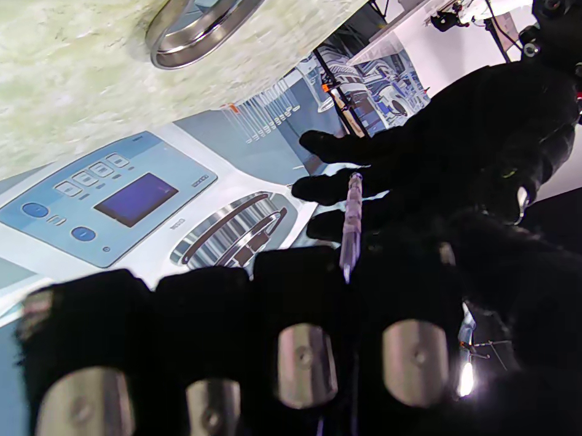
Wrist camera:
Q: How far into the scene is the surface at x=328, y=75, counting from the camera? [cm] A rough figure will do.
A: 156 centimetres
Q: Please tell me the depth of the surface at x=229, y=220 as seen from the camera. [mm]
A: 743 millimetres
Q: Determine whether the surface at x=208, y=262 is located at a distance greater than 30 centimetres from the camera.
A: Yes
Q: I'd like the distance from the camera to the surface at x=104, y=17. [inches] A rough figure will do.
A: 12 inches
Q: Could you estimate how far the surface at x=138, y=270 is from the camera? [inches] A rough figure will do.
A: 22 inches
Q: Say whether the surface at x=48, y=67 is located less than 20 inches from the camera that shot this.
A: Yes
